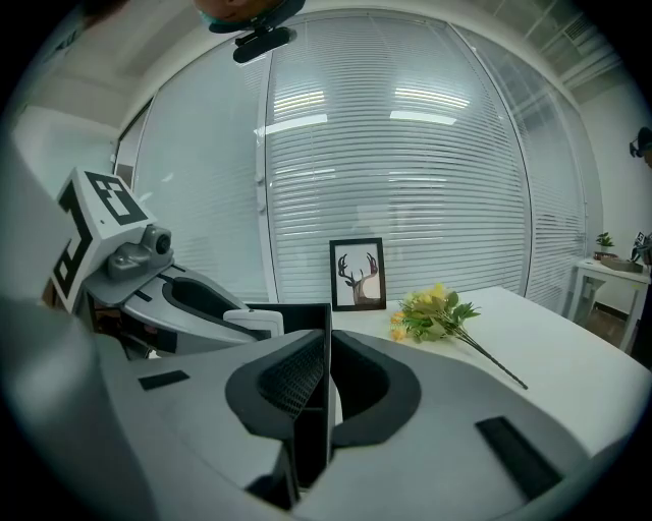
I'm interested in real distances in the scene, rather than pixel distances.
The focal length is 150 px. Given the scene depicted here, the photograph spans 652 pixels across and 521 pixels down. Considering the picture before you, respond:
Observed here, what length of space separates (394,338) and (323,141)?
0.569 meters

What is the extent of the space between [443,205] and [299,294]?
55.2cm

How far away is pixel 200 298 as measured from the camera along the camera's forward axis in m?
0.119

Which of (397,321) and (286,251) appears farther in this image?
(286,251)

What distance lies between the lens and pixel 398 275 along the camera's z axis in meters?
0.451

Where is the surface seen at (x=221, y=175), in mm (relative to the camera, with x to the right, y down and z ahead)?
(-403, -314, 474)

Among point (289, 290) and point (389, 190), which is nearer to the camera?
point (389, 190)

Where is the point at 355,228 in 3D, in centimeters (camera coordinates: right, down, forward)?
(8.2, -8.8, 45.0)

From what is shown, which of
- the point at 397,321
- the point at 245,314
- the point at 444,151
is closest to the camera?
the point at 245,314

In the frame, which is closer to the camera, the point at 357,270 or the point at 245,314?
the point at 245,314

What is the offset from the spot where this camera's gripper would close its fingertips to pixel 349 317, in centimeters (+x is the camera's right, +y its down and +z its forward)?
(6.5, 10.3, 27.4)

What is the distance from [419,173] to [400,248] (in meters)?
0.245

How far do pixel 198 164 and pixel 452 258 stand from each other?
3.442 ft

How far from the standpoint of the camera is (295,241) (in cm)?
47.7

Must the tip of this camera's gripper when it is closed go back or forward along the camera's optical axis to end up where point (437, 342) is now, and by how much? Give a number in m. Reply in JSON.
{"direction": "forward", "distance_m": 0.129}

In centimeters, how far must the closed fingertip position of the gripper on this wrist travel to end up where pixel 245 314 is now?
6.0

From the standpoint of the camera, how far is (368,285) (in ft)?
1.347

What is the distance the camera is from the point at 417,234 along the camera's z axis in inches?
16.83

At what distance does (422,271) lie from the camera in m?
0.440

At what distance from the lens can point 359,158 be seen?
1.366 feet

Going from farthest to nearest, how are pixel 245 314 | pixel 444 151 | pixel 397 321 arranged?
pixel 444 151 > pixel 397 321 > pixel 245 314

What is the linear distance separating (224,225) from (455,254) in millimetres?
813

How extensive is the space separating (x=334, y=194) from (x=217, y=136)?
1.865 ft

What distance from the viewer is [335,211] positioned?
45.0 cm

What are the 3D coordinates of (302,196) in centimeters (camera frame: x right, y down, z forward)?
(-7.9, -19.0, 45.5)

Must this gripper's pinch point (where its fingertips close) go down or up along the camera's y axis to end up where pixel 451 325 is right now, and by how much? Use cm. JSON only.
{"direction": "down", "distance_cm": 7.4}

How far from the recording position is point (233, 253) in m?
0.511
